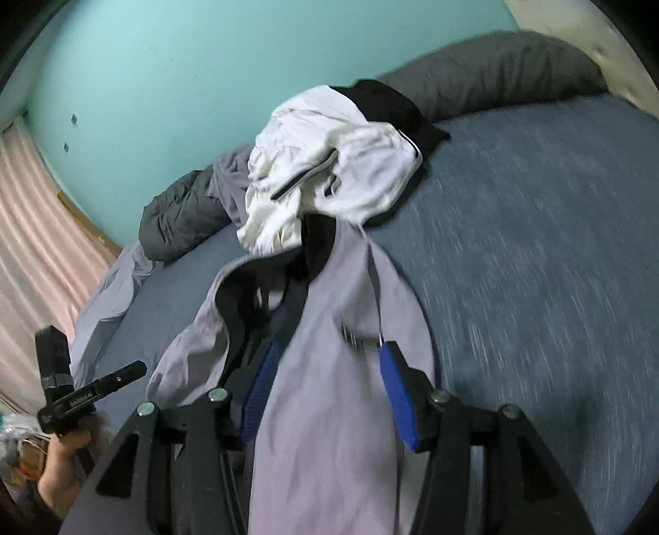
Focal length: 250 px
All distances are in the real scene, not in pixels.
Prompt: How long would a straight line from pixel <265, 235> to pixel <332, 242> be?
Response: It's about 16.7cm.

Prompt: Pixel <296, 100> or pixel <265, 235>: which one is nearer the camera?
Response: Pixel <265, 235> is closer to the camera.

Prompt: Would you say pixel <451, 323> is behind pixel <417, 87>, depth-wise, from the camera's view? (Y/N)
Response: N

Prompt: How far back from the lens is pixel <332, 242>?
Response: About 30.0cm from the camera.

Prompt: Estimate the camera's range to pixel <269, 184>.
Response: 44.7cm, roughly.

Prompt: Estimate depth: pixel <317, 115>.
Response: 47.0cm, roughly.

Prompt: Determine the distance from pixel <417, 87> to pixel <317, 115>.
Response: About 25.8cm apart.

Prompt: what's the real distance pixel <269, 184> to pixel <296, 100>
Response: I'd say 26.5cm.

